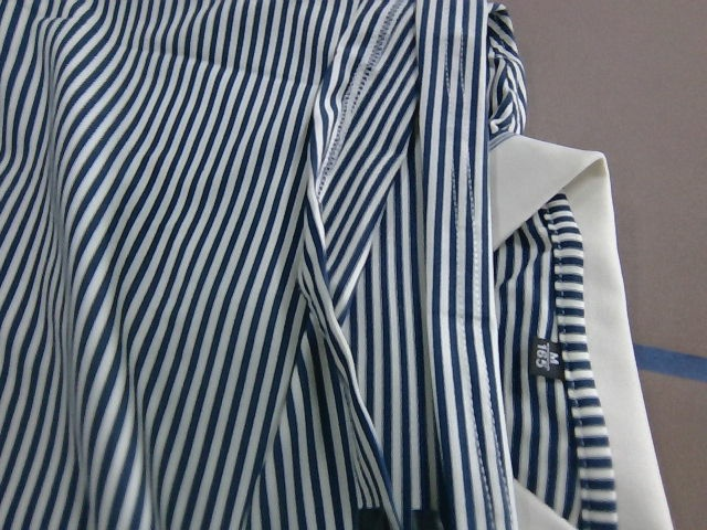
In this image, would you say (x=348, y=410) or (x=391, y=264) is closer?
(x=348, y=410)

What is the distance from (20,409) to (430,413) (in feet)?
0.469

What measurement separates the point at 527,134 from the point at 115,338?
19.7 cm

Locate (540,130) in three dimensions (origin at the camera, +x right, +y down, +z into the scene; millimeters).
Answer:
(88, -63, 242)

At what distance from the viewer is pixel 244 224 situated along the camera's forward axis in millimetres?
206

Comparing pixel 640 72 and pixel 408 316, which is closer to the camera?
pixel 408 316

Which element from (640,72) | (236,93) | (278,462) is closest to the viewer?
(278,462)

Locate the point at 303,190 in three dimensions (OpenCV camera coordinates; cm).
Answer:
(-2.1, -3.0, 21.1)

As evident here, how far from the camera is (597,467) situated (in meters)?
0.170

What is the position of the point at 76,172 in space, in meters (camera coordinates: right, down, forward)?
(-0.112, -0.037, 0.206)

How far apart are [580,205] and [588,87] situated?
0.080 metres

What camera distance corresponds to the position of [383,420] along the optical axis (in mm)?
174

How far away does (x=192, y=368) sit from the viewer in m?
0.183

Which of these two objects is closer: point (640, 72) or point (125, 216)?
point (125, 216)

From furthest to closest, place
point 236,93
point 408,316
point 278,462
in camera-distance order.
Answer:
point 236,93, point 408,316, point 278,462

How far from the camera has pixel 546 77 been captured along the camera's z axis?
0.839ft

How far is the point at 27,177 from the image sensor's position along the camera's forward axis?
8.63 inches

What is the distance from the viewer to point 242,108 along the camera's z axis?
0.229m

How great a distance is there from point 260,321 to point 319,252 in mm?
34

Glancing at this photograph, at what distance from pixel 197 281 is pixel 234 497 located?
78mm

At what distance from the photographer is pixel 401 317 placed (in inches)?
7.47

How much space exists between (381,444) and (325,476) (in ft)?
0.069

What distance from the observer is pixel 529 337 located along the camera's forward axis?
19.0 centimetres
